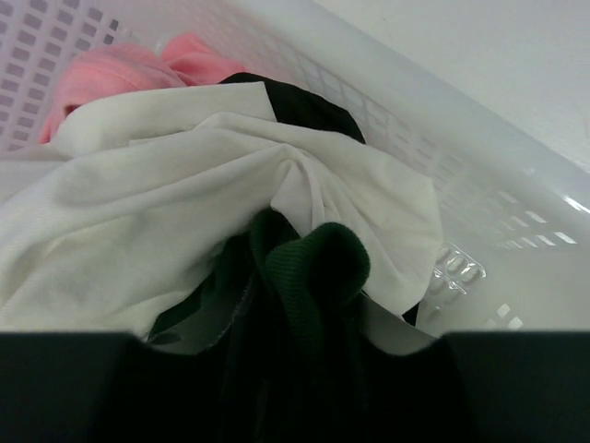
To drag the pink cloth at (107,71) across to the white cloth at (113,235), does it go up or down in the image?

down

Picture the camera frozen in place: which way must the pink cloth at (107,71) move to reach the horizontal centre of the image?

right

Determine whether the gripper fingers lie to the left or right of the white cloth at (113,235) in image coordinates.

right

